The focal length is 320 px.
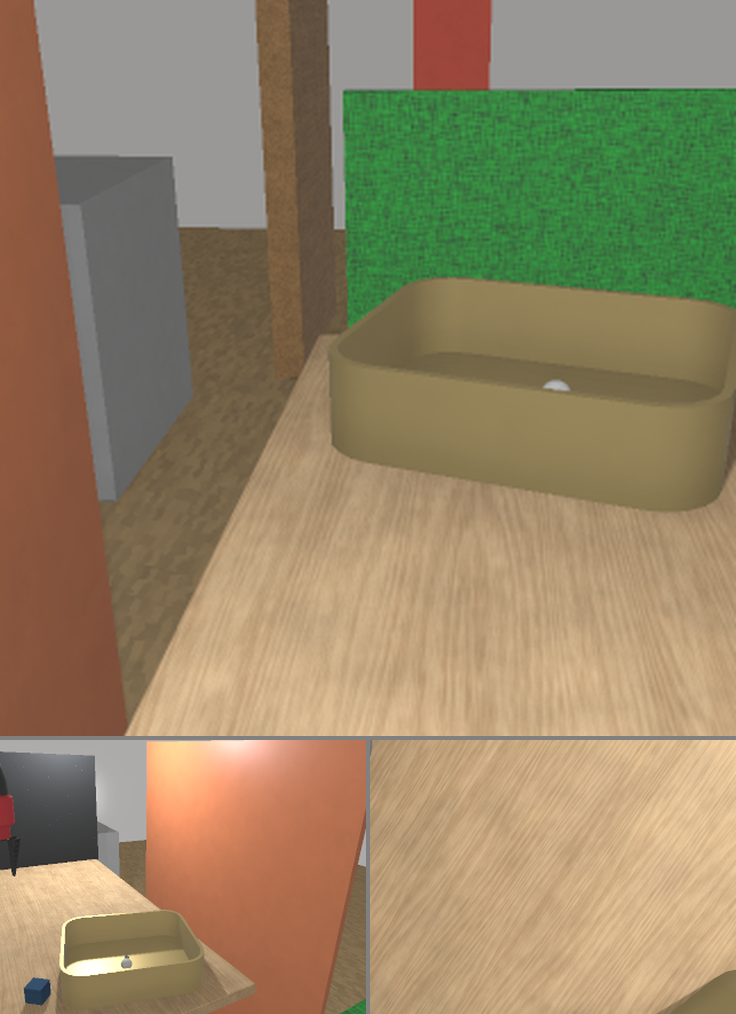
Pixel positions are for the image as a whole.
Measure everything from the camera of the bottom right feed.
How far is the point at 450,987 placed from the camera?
1.289ft

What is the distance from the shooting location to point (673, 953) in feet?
1.134

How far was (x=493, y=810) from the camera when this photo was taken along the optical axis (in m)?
0.380

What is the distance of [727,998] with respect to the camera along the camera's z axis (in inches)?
11.35

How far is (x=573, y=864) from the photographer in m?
0.365

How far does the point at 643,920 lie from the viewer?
0.351 metres

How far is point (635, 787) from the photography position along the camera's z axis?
1.151 feet

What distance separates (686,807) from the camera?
341mm

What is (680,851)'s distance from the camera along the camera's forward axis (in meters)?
0.343
